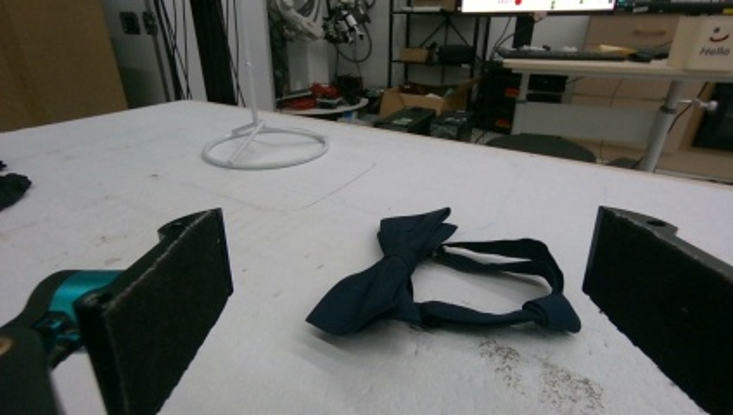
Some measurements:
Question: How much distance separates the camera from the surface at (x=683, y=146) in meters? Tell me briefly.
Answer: Roughly 2.03 m from the viewpoint.

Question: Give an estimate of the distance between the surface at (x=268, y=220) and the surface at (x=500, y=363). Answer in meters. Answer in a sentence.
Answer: I get 0.18 m.

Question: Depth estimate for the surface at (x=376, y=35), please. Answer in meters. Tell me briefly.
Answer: Close to 3.28 m.

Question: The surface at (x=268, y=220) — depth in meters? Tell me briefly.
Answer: 0.28 m, roughly.

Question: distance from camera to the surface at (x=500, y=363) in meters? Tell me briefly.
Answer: 0.16 m, roughly.

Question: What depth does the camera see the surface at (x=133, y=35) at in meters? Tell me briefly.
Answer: About 2.00 m.

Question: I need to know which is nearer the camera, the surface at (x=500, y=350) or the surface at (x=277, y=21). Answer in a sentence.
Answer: The closer one is the surface at (x=500, y=350).

